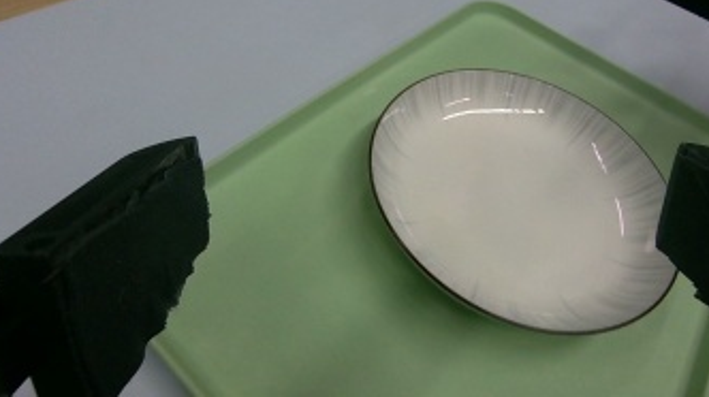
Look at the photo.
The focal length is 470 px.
For a two-finger grasp, how wide is the plate? [centimeters] Return JSON.
Answer:
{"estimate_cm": 17.8}
Let me know the depth of the plate. [centimeters] Return JSON.
Answer:
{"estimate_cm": 29.0}
Say the depth of the tray. [centimeters] Return JSON.
Answer:
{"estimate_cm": 25.0}
